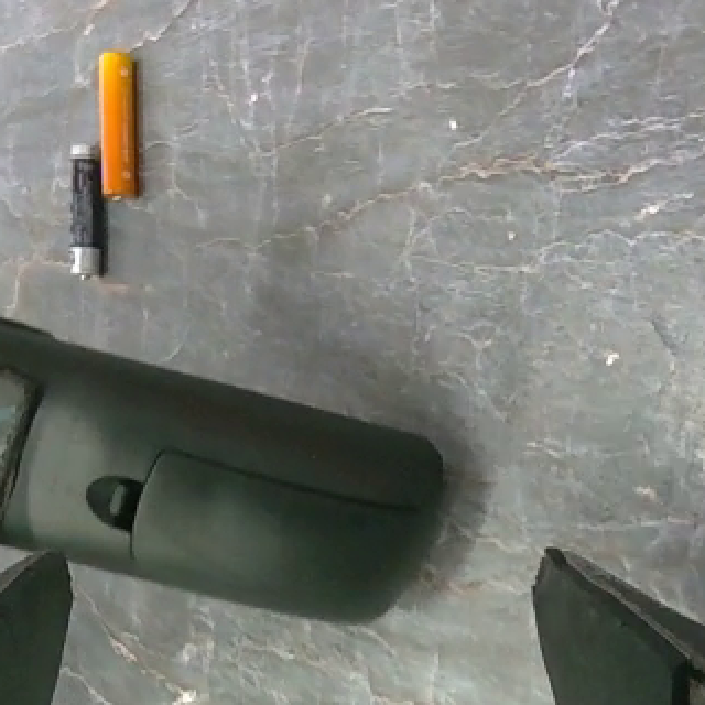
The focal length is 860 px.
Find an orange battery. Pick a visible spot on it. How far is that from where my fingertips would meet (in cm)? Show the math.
Where the fingertips would meet: pixel (298, 574), depth ≈ 14.9 cm
Orange battery: pixel (117, 69), depth ≈ 26.1 cm
Ahead = object depth - fingertip depth = 26.1 - 14.9 = 11.2 cm
Right of the fingertips ≈ -5.7 cm
Down from the fingertips ≈ -14.0 cm
Distance = √(ahead² + right² + down²) = √(11.2² + (-5.7)² + (-14.0)²) = 18.8 cm
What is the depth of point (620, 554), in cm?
16.4
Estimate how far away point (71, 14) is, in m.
0.292
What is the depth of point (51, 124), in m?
0.307
